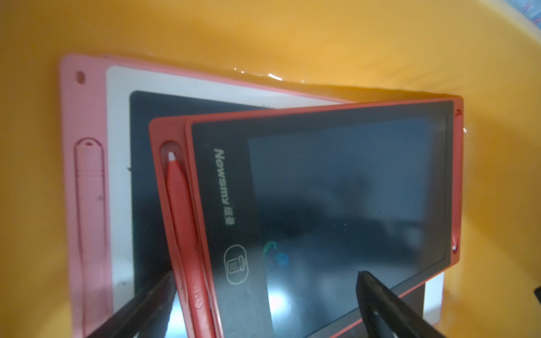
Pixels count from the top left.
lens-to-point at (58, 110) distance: 0.081 m
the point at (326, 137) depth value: 0.117 m
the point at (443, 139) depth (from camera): 0.160 m
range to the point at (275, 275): 0.106 m
